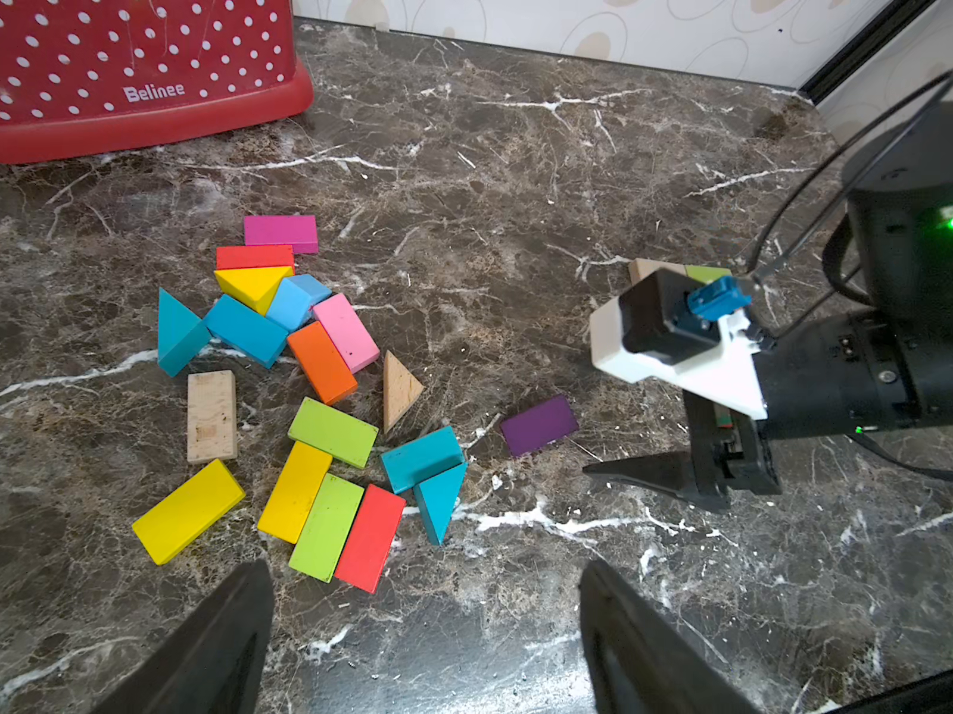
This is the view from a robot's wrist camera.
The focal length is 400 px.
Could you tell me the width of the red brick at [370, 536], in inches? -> About 1.2 in
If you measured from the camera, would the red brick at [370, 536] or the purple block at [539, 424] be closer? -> The red brick
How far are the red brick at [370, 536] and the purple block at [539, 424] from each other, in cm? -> About 16.4 cm
